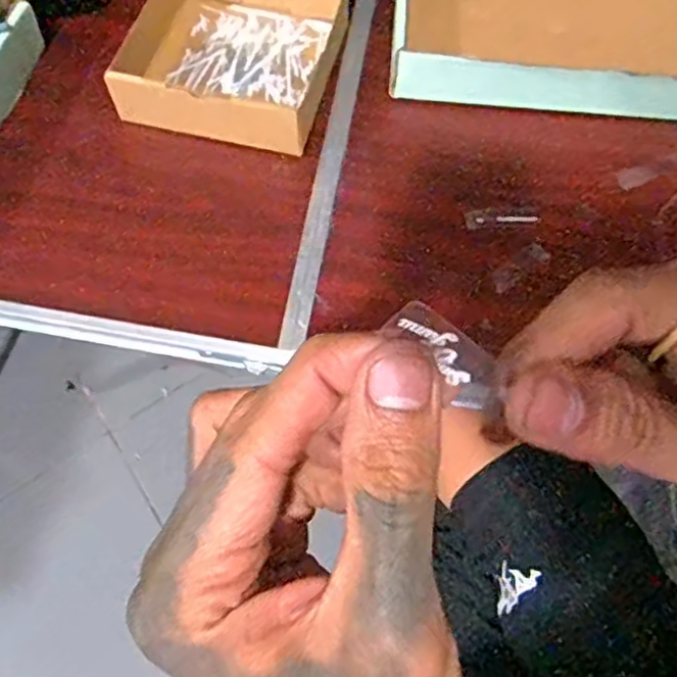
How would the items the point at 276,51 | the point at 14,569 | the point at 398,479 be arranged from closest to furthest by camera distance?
the point at 398,479
the point at 276,51
the point at 14,569

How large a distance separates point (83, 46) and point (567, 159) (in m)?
0.400

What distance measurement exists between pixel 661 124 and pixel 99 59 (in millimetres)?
457

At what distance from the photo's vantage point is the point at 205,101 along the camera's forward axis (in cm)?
50.8

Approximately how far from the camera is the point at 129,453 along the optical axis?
1.117m

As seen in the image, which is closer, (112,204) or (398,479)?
(398,479)

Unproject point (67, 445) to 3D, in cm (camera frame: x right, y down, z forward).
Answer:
(-44.4, 17.3, 112.4)

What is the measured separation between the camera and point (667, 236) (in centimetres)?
53.3

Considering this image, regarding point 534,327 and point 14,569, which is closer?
point 534,327

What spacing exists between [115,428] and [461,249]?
31.16 inches

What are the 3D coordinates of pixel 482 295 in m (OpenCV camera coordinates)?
(0.104, -0.032, 0.508)

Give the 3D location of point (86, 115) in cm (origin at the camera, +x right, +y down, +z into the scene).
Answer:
(-20.4, -18.0, 53.6)

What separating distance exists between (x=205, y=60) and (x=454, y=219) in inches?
9.91

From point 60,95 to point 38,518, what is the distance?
78.6 cm

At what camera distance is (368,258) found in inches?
19.93

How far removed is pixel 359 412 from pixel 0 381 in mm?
1108

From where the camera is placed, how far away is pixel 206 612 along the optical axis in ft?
0.539

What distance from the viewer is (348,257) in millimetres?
503

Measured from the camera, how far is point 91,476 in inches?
43.98

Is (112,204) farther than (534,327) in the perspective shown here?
Yes

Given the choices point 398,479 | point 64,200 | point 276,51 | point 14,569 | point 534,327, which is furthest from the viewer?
point 14,569

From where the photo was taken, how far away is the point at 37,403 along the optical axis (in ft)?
3.695

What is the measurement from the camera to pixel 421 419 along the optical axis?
0.161 m
